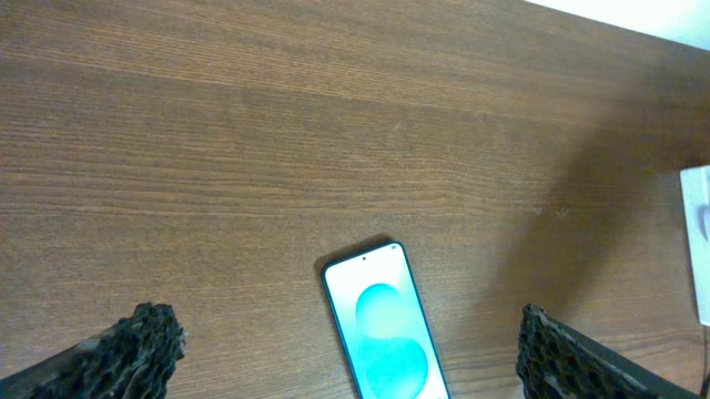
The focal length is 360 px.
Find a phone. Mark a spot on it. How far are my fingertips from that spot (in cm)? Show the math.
Where the fingertips would meet: pixel (352, 327), depth ≈ 9.5 cm
Phone: pixel (368, 282), depth ≈ 29.8 cm
Forward = object depth − fingertip depth = 29.8 − 9.5 = 20.3 cm
Right of the fingertips ≈ 1.2 cm
Down from the fingertips ≈ 3.4 cm
Straight-line distance = √(forward² + right² + down²) = √(20.3² + 1.2² + 3.4²) = 20.6 cm
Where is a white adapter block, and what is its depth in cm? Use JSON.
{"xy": [693, 188], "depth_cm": 47.2}
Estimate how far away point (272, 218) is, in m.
0.286
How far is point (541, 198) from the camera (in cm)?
39.1
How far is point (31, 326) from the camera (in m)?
0.224
